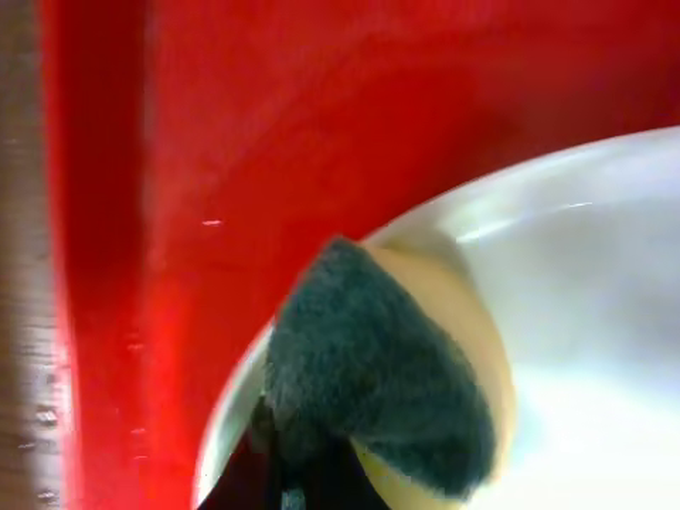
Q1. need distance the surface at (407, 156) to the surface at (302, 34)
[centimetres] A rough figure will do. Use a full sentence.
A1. The surface at (407, 156) and the surface at (302, 34) are 3cm apart.

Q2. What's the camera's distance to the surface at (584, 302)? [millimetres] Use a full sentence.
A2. Measured from the camera, the surface at (584, 302) is 100mm away.

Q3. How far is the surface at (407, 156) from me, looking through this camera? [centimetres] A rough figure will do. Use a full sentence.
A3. In this image, the depth of the surface at (407, 156) is roughly 10cm.

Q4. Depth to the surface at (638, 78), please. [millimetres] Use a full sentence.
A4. The surface at (638, 78) appears at a camera distance of 91mm.

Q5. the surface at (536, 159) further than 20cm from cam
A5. No.

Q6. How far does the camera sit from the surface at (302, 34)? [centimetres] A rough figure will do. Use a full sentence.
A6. The surface at (302, 34) has a depth from the camera of 9cm.

